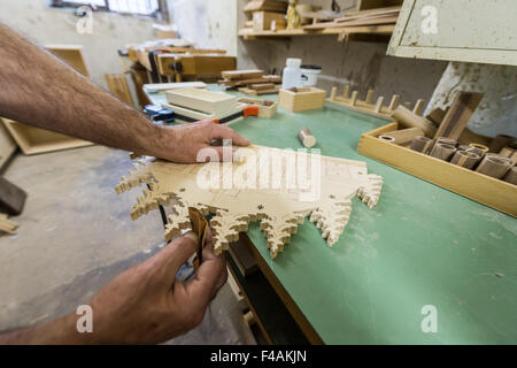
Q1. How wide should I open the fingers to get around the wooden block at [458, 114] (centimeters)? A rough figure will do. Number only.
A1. 5

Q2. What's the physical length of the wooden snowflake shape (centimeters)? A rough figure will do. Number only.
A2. 42

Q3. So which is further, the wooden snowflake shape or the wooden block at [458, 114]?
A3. wooden block

